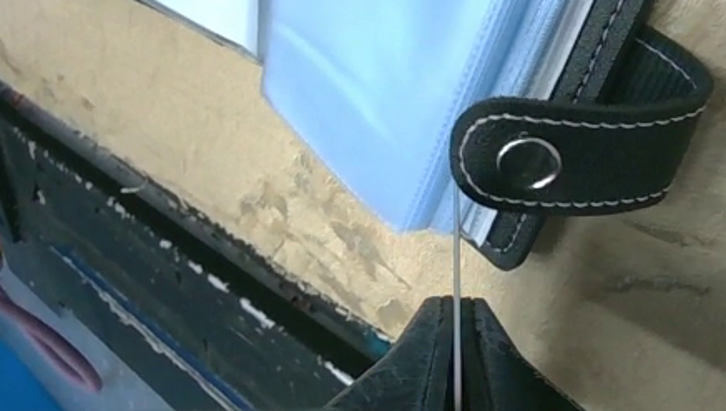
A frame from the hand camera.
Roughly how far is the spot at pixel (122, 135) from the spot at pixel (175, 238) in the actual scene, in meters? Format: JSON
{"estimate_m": 0.045}

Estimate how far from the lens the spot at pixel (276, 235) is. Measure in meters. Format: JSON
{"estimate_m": 0.241}

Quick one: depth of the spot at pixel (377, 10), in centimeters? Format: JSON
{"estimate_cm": 13.7}

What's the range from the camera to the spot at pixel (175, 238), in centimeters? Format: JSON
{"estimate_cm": 29.9}

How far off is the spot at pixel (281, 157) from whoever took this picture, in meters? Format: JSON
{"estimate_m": 0.218}

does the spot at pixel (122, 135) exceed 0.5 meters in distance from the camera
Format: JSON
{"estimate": false}

